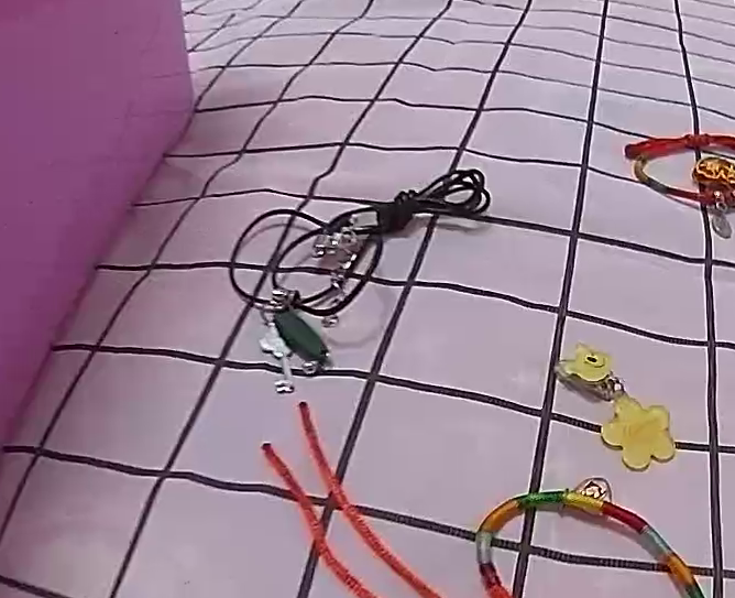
- depth of the spot at pixel column 678, row 184: 240 millimeters
- camera depth of the spot at pixel column 626, row 78: 307 millimeters
- depth to the spot at pixel column 338, row 131: 280 millimeters
- Euclidean the spot at pixel column 88, row 191–the spot at pixel column 626, row 78: 245 millimeters
